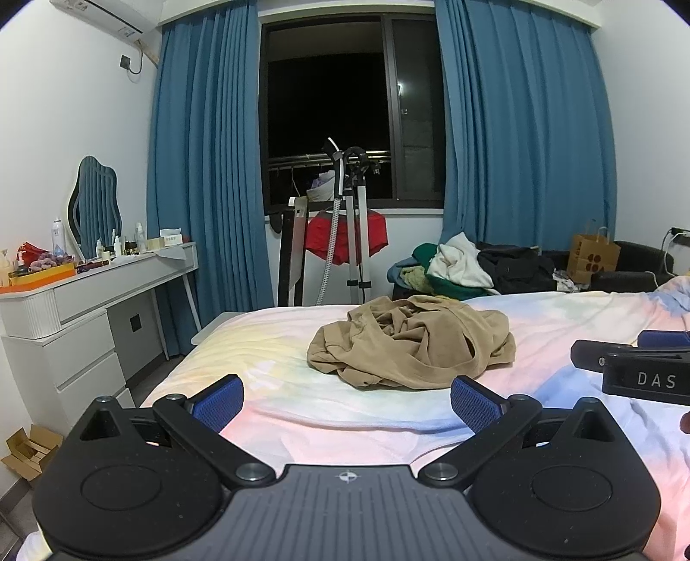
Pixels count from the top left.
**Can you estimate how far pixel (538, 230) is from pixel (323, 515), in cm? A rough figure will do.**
205 cm

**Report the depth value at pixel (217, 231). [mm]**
1784 mm

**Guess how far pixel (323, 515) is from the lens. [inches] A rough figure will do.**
2 in

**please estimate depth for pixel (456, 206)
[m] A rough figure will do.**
1.68 m

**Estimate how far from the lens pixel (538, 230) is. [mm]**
1671 mm

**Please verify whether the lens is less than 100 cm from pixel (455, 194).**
nope

